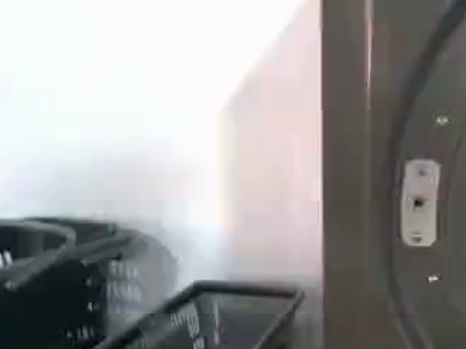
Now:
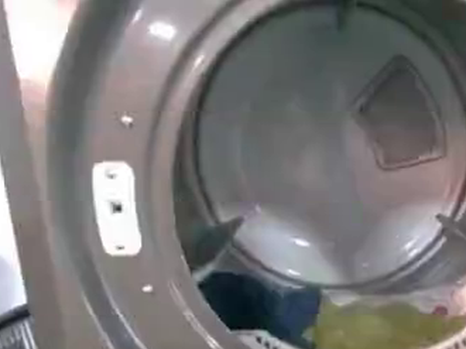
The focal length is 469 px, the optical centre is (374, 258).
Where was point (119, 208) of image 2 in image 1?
[419, 203]
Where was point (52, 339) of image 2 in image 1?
[346, 322]
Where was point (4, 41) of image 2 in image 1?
[358, 50]
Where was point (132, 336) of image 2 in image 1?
[415, 323]
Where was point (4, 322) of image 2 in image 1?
[174, 305]
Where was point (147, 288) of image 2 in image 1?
[433, 278]
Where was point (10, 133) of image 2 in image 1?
[343, 133]
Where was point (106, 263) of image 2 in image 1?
[402, 254]
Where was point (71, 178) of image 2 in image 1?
[389, 174]
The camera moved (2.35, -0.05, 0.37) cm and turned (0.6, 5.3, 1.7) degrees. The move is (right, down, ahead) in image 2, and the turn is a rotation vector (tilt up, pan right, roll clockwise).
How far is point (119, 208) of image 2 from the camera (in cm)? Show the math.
Match in image 1: (419, 203)
Lens distortion: small
With the camera's turn undone = (419, 203) rotated by (-0.6, -5.3, -1.7) degrees = (374, 208)
Shift in x = 374 - 119 = 255 px
Pixels from centre = 374 - 374 = 0 px
Depth = (focal length * move right - pixels from centre * move ahead) / shift = (469 * 2.35 - 0 * 0.37) / 255 = (1102.15 - 0) / 255 = 1102.15 / 255 = 4.3 cm
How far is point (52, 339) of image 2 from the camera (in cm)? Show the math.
Match in image 1: (346, 322)
Lens distortion: small
With the camera's turn undone = (346, 322) rotated by (-0.6, -5.3, -1.7) degrees = (304, 329)
Shift in x = 304 - 52 = 252 px
Pixels from centre = 304 - 374 = -70 px
Depth = (focal length * move right - pixels from centre * move ahead) / shift = (469 * 2.35 - (-70) * 0.37) / 252 = (1102.15 - (-25.9)) / 252 = 1128.05 / 252 = 4.5 cm
